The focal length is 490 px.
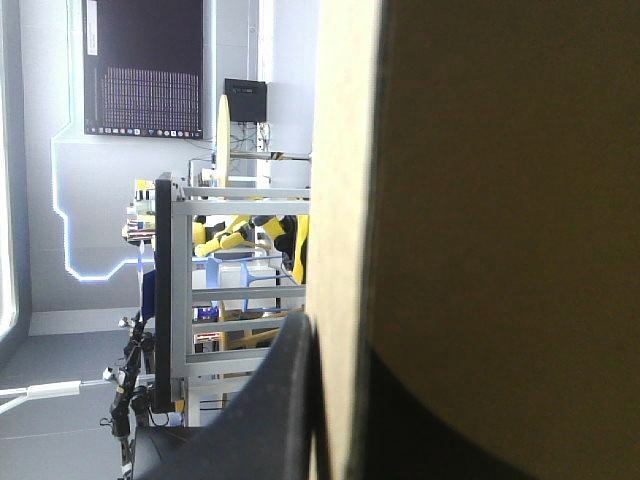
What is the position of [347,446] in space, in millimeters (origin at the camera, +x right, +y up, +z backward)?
(4, -31, -68)

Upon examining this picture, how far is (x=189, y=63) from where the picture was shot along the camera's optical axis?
4541 millimetres

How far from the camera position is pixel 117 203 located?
466.6 cm

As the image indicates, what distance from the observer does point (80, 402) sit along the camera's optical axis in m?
3.529

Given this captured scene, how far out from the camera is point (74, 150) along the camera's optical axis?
4.504 meters

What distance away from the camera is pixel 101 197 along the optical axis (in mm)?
4628

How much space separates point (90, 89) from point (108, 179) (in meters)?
0.810

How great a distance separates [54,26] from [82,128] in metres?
0.876

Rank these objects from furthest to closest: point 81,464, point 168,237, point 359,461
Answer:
point 81,464
point 168,237
point 359,461

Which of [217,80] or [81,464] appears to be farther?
[217,80]

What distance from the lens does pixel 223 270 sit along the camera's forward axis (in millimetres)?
3409

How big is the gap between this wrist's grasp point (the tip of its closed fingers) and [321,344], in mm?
22

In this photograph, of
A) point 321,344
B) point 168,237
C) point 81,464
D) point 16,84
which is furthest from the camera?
point 16,84

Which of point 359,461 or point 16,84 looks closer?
point 359,461

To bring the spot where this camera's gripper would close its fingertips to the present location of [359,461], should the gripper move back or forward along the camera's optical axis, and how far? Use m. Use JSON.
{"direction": "back", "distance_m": 0.058}

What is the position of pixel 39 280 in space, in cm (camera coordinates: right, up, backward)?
(-259.3, -61.1, -468.1)

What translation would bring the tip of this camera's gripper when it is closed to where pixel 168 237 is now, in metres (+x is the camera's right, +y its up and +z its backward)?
(-0.389, -0.026, -1.179)

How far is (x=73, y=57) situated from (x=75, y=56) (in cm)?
1.9

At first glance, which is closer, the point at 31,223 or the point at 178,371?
the point at 178,371

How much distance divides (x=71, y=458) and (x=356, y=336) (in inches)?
144.37

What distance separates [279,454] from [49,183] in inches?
199.82

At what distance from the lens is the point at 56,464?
9.928 feet

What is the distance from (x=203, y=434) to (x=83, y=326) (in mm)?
5277

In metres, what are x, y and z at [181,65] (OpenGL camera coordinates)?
(-1.228, 1.369, -4.531)

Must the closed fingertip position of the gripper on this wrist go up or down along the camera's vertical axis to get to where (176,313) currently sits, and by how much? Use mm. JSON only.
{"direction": "down", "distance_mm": 237}

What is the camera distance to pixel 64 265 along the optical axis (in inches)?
184.69

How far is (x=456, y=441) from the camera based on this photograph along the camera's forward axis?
0.066m
